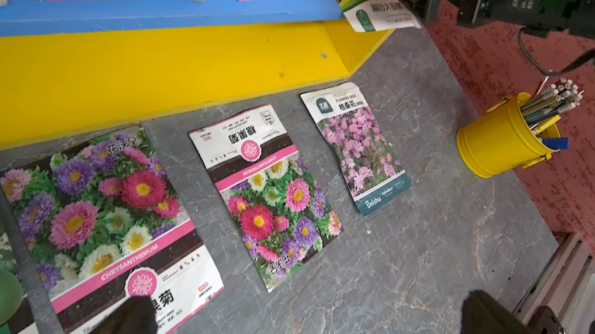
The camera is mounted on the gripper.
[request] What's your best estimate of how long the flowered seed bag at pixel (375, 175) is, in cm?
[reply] 16.8 centimetres.
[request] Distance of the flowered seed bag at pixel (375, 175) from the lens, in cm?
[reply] 43.2 centimetres.
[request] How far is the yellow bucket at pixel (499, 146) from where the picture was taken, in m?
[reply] 0.503 metres.
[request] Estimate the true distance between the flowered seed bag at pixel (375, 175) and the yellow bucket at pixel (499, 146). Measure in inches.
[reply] 8.8 inches.
